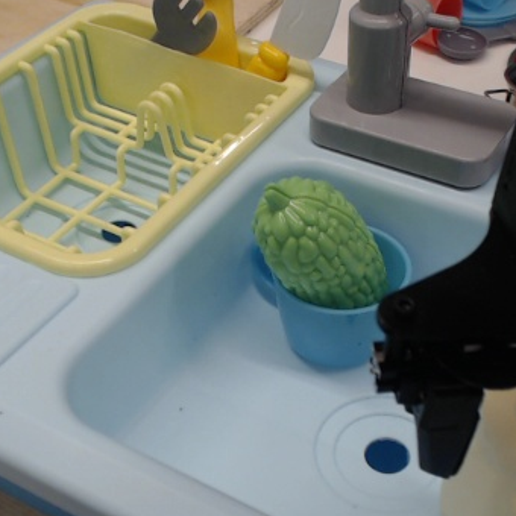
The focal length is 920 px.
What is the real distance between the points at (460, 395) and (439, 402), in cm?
0.5
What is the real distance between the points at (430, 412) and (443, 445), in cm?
1.8
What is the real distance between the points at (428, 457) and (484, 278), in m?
0.054
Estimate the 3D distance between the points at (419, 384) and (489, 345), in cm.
2.1
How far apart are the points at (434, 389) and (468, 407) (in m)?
0.012
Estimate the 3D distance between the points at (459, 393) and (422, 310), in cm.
2.3
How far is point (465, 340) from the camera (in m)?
0.236
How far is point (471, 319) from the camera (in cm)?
21.7
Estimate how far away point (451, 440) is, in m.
0.241
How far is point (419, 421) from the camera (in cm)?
23.6
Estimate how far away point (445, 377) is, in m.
0.224
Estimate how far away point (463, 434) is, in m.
0.239
